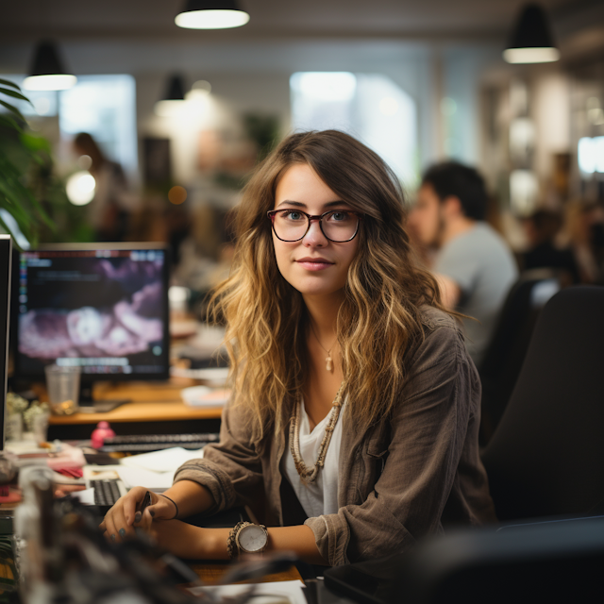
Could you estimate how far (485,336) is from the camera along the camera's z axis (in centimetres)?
335

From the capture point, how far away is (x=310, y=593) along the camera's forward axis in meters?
0.98

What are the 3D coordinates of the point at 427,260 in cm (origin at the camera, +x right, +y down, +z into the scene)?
(49, -16, 259)

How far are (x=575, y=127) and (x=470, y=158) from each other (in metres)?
1.44

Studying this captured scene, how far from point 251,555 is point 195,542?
3.9 inches

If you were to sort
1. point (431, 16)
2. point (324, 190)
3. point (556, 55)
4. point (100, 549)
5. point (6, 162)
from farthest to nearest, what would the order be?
point (431, 16) → point (556, 55) → point (6, 162) → point (324, 190) → point (100, 549)

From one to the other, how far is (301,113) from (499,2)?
3.25 meters

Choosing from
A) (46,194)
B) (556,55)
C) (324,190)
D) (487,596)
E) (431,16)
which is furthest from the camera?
(431,16)

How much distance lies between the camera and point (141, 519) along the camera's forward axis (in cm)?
114

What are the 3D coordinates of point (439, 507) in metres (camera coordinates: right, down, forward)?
(0.24, 0.36, 1.16)

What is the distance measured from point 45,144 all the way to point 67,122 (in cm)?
647

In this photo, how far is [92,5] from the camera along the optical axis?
6.20 m

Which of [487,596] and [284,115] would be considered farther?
[284,115]

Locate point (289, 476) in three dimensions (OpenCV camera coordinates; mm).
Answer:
(-27, 363, 1391)

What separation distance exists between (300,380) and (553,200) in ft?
20.2

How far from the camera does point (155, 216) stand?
566 centimetres

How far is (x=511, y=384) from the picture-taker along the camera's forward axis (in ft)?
9.48

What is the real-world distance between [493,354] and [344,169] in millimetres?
1984

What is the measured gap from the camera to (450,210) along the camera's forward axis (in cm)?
334

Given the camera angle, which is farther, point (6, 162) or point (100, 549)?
point (6, 162)

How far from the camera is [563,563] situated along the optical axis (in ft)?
1.69

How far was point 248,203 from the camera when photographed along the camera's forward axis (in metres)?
1.44
